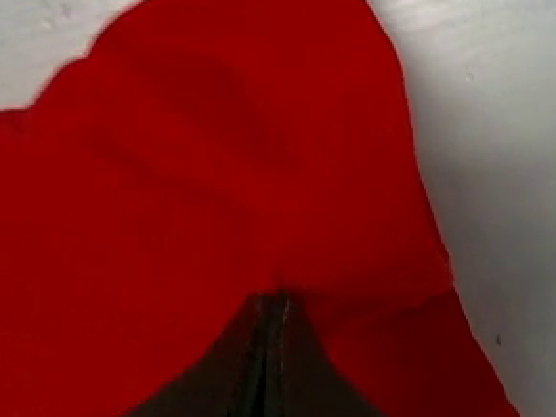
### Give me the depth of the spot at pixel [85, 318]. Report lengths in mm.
232

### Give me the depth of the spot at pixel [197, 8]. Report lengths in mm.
203

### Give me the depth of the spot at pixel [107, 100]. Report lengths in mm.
209

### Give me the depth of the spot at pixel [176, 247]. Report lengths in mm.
219

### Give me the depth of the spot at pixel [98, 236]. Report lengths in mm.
225

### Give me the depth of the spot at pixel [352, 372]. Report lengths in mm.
208

